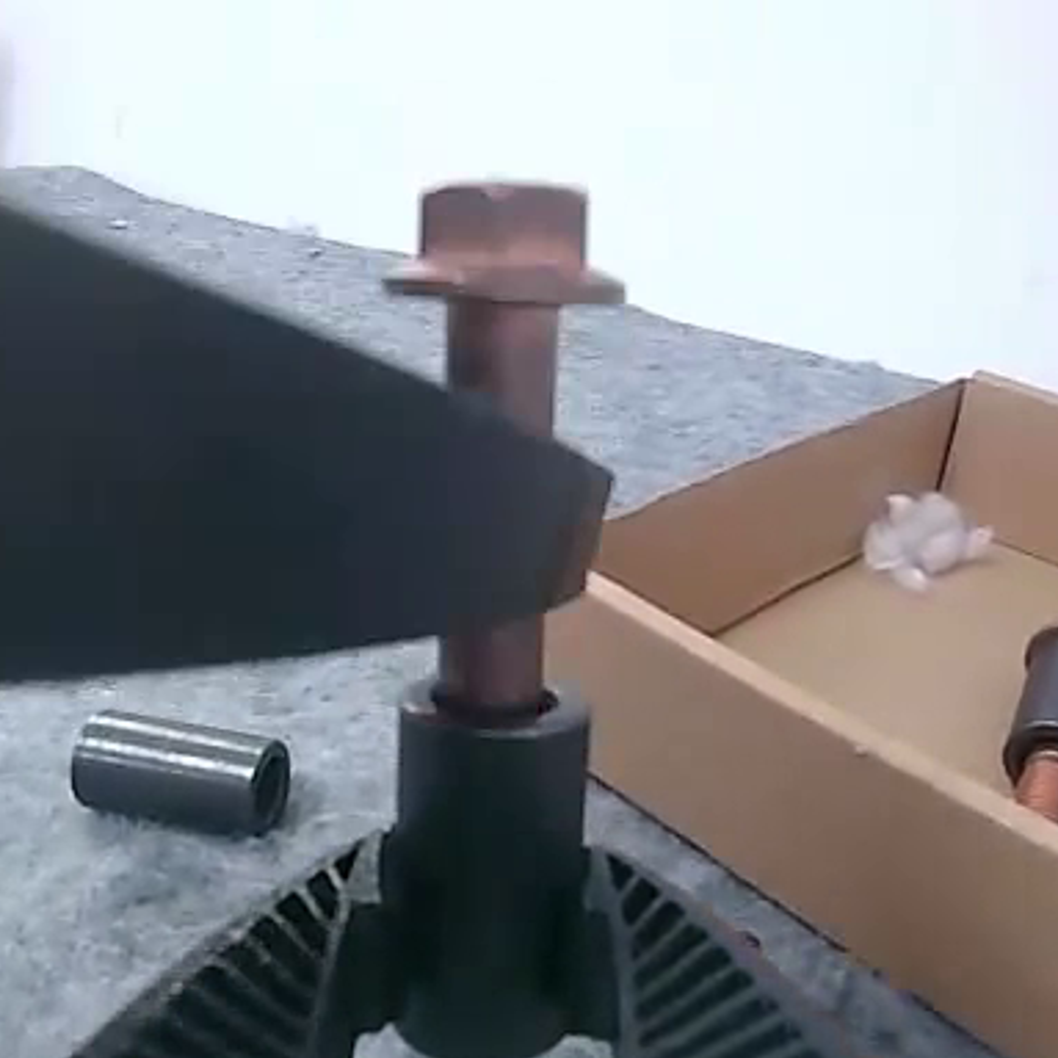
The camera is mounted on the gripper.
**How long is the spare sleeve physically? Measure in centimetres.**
~3.6cm

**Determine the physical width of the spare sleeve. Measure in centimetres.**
~1.7cm

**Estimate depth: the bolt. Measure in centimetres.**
~9.5cm

